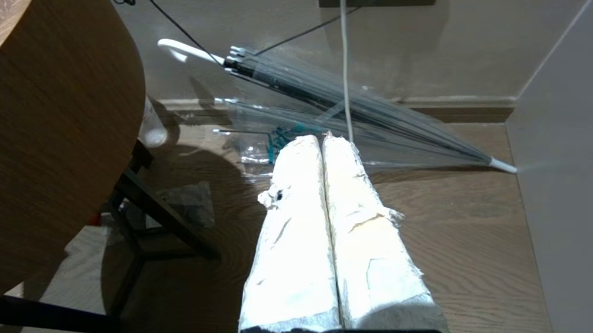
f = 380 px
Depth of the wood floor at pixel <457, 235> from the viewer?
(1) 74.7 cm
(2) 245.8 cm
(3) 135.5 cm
1
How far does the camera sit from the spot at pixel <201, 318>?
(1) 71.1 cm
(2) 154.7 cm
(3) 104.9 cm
1
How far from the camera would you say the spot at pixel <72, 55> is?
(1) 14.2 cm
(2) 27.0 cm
2
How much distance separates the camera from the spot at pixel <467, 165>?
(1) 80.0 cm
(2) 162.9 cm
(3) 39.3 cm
1
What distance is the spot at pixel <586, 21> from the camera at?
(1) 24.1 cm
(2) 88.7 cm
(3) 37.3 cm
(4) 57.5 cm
4
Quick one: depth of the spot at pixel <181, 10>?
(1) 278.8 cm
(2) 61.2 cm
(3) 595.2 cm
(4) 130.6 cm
2
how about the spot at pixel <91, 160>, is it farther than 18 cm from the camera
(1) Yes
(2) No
1
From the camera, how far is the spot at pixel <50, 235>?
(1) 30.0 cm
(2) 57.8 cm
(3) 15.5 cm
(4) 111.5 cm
1
